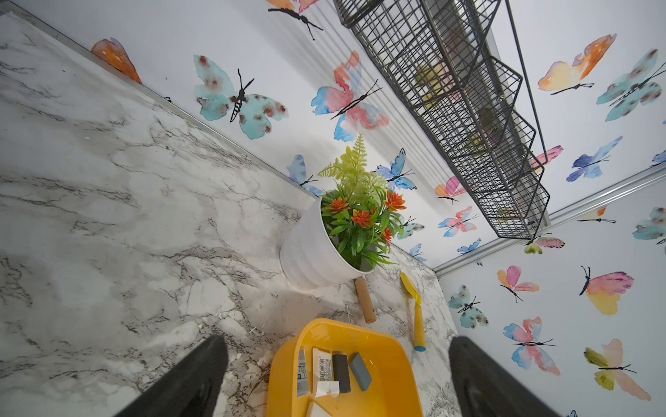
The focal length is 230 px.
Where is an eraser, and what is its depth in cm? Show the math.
Pixel: (357, 365)
Endpoints: (352, 356), (368, 387)
Size in the image = sqrt((368 - 352)^2 + (387 - 356)^2) = 35 px
Physical size ≈ 5.1 cm
Distance = focal length * physical size / size in the image = 230 * 5.1 / 35 = 33.5 cm
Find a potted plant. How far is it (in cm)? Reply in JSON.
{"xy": [336, 245], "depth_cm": 32.2}
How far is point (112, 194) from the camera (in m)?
0.249
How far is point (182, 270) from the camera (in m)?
0.262
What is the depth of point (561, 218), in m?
0.763
